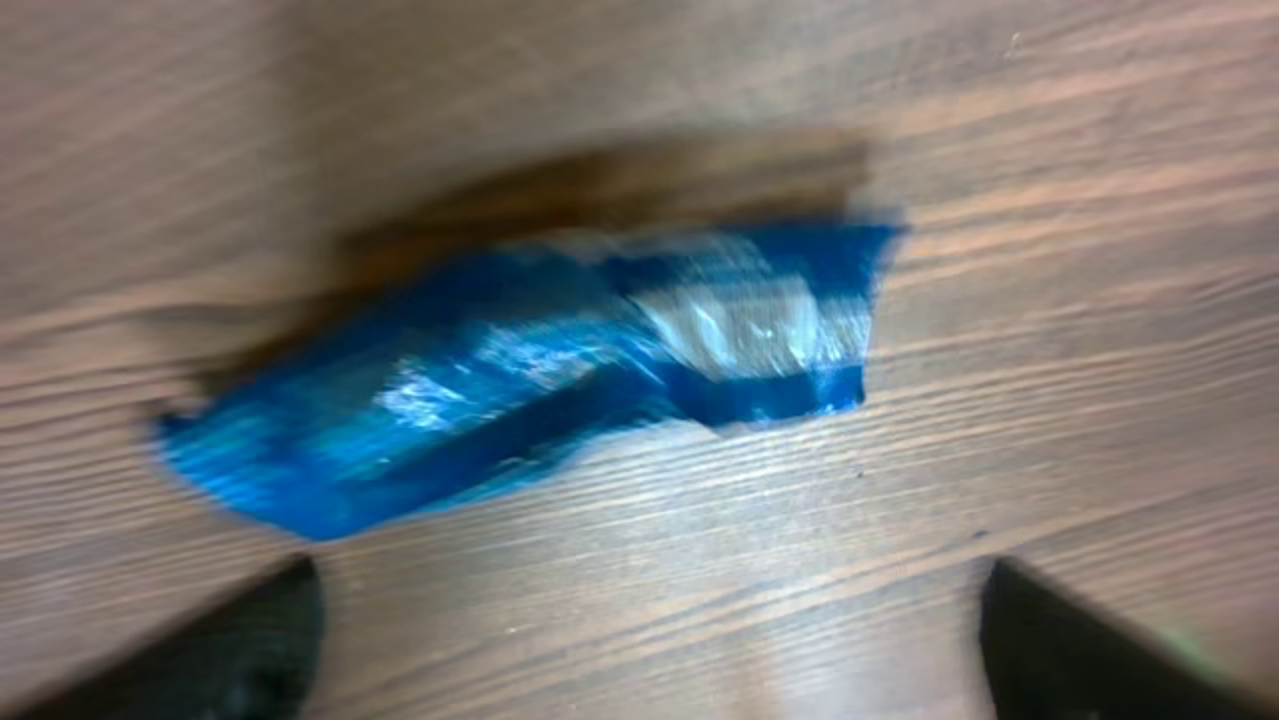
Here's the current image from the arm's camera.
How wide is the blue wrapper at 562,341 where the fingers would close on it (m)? 0.048 m, roughly.
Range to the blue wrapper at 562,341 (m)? The blue wrapper at 562,341 sits about 0.134 m away.
